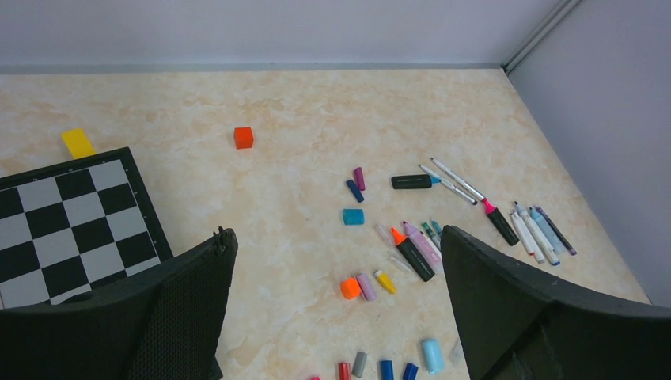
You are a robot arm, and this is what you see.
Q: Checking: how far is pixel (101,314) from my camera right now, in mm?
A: about 64 mm
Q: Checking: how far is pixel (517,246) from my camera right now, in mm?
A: about 642 mm
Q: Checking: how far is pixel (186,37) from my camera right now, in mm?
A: about 559 mm
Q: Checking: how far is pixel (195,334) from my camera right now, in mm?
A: about 104 mm
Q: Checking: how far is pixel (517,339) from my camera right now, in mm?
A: about 84 mm
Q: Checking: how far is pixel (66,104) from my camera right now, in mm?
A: about 493 mm
